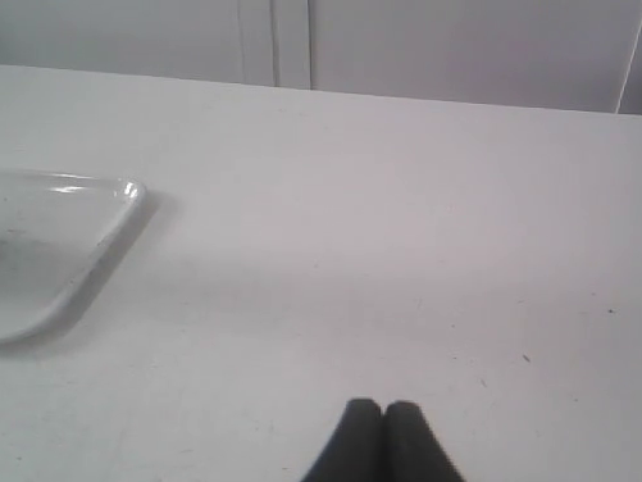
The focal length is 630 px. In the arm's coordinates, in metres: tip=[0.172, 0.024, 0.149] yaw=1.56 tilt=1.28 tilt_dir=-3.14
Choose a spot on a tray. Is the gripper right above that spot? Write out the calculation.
Tray: at (64, 244)
Going straight down, the gripper lands: below the picture
Gap right in the picture ~ -0.219 m
Gap up in the picture ~ 0.287 m
Picture right, in the arm's axes = (cos(yaw), sin(yaw)) = (cos(1.56), sin(1.56)) = (0.011, 1.000)
Picture up, in the arm's axes = (-sin(yaw), cos(yaw)) = (-1.000, 0.011)
Move = gap right * picture right + gap up * picture up = -0.219 * (0.011, 1.000) + 0.287 * (-1.000, 0.011) = (-0.289, -0.216) m
Goal = tip + move = (0.172, 0.024) + (-0.289, -0.216) = (-0.117, -0.192) m
Length of the move = sqrt((-0.289)**2 + (-0.216)**2) = 0.361 m
Lined up (within 0.02 m)? 0.361 >= 0.02, so no
